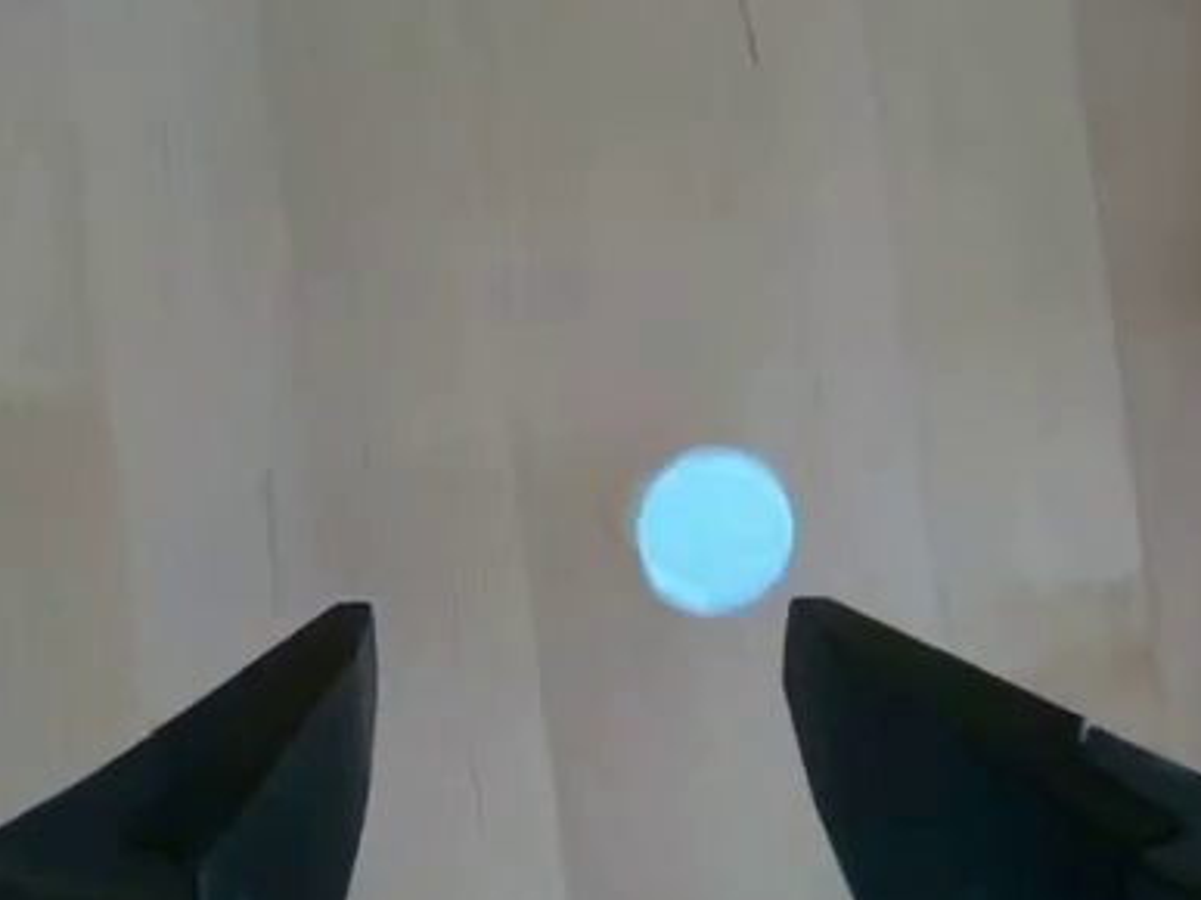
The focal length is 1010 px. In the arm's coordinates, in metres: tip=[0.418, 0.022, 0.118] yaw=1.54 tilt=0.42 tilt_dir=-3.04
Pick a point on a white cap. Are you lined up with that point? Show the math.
White cap: at (718, 529)
Going straight down, the gripper lands at: (566, 581)
Offset right in the image ≈ 0.024 m
Offset up in the image ≈ 0.013 m
Image right, in the arm's axes = (cos(yaw), sin(yaw)) = (cos(1.54), sin(1.54)) = (0.031, 1.000)
Image up, in the arm's axes = (-sin(yaw), cos(yaw)) = (-1.000, 0.031)
Move = offset right * image right + offset up * image up = 0.024 * (0.031, 1.000) + 0.013 * (-1.000, 0.031) = (-0.012, 0.024) m
New position = tip + move = (0.418, 0.022) + (-0.012, 0.024) = (0.406, 0.046) m
Distance to move = sqrt((-0.012)^2 + 0.024^2) = 0.027 m
Lined up (within 0.02 m)? 0.027 >= 0.02, so no
